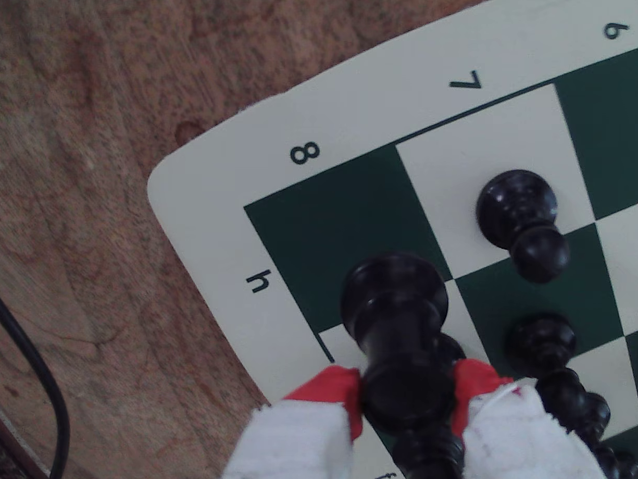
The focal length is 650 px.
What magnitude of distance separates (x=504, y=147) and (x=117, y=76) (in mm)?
90

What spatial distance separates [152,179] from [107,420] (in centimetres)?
8.6

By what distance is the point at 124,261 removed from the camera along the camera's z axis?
159 mm

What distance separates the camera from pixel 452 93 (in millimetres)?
132

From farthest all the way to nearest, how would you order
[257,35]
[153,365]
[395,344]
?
[153,365] → [257,35] → [395,344]

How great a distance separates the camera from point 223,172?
0.144 m

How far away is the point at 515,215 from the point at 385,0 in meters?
0.054

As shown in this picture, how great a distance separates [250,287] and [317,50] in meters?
0.060

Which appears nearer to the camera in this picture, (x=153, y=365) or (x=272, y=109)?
(x=272, y=109)

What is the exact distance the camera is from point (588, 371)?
0.163 meters

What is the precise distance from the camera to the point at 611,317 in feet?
0.507

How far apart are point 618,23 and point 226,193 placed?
0.097 meters

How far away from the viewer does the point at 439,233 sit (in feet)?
0.484

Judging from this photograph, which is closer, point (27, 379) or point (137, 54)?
point (137, 54)

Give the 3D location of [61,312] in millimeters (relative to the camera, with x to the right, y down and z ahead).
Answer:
(-75, 20, 168)

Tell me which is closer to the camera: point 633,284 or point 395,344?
point 395,344

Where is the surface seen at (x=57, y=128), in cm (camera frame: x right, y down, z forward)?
(-6.6, -2.8, 14.3)

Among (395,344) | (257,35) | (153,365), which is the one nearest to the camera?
(395,344)

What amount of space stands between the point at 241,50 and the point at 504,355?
101 mm

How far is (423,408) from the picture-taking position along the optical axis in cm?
10.6

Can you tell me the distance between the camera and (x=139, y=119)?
0.141 metres

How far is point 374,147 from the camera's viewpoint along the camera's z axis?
139mm

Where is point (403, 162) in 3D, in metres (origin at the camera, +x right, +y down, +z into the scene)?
(0.018, -0.017, 0.140)
